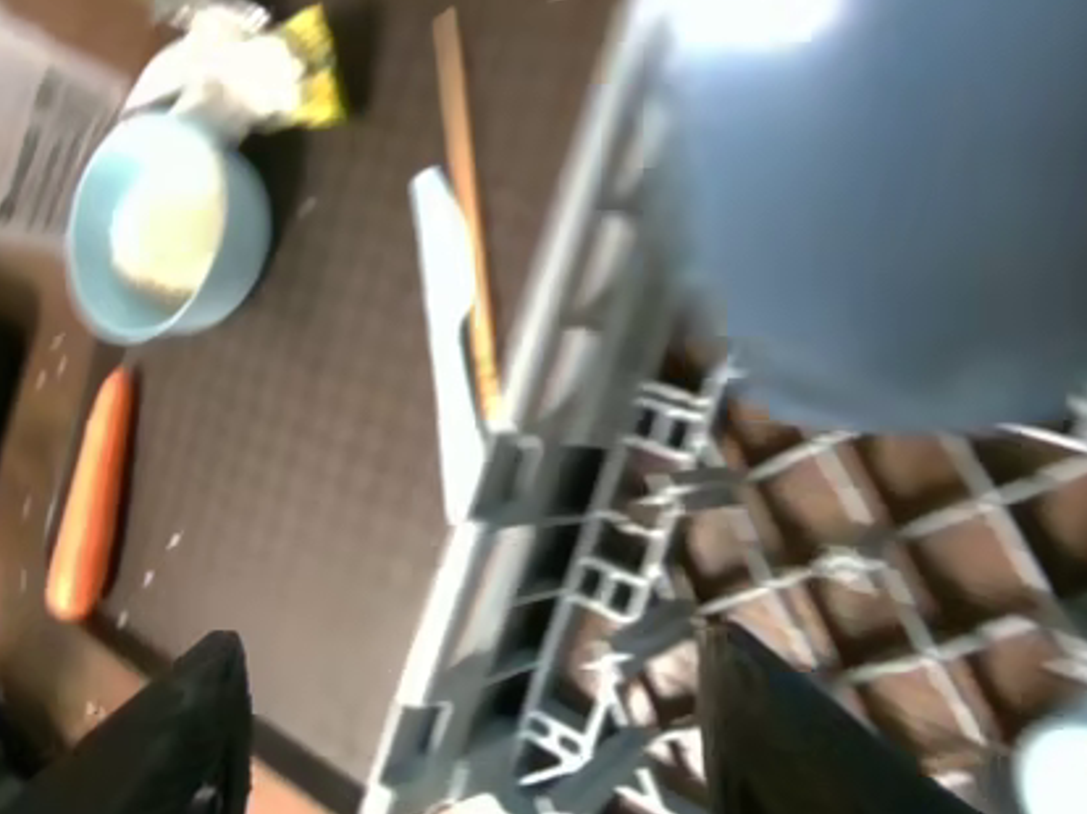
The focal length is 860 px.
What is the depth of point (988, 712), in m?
0.28
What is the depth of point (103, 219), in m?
0.47
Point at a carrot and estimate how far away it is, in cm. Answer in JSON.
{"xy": [82, 557], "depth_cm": 48.0}
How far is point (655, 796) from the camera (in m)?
0.32
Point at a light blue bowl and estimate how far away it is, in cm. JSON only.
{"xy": [156, 140], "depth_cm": 44.8}
